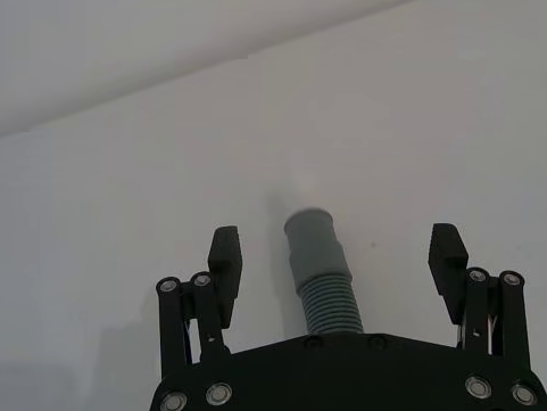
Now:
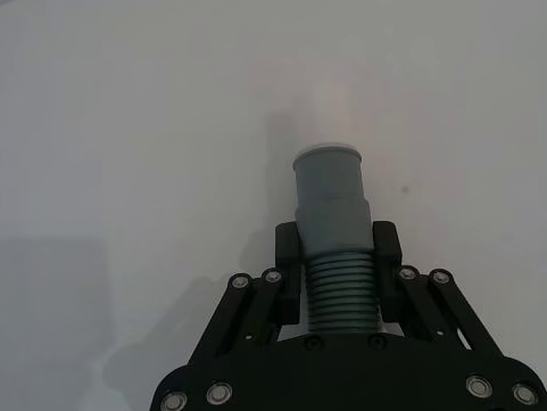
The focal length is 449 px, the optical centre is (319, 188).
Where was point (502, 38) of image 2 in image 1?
[449, 151]
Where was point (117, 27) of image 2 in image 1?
[164, 138]
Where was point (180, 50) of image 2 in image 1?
[209, 155]
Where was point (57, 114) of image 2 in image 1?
[115, 198]
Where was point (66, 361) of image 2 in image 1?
[104, 379]
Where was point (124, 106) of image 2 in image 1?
[164, 194]
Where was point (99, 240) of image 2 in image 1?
[137, 290]
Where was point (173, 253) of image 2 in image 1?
hidden
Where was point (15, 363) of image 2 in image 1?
[65, 379]
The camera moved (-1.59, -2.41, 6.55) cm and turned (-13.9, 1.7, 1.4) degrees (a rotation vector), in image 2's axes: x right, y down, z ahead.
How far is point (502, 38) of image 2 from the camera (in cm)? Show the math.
In image 1: (449, 151)
Lens distortion: small
Corrected for the turn = (449, 151) rotated by (13.9, -1.7, -1.4) degrees = (439, 34)
Shift in x = 439 - 502 = -63 px
Pixels from centre = 439 - 319 = 120 px
Depth = (focal length * move right - pixels from centre * move ahead) / shift = (449 * (-1.59) - 120 * 6.55) / (-63) = (-713.91 - 786) / (-63) = -1499.91 / (-63) = 23.8 cm
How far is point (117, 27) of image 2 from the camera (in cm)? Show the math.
In image 1: (164, 138)
Lens distortion: small
Corrected for the turn = (164, 138) rotated by (13.9, -1.7, -1.4) degrees = (137, 25)
Shift in x = 137 - 117 = 20 px
Pixels from centre = 137 - 319 = -182 px
Depth = (focal length * move right - pixels from centre * move ahead) / shift = (449 * (-1.59) - (-182) * 6.55) / 20 = (-713.91 - (-1192.1)) / 20 = 478.19 / 20 = 23.9 cm
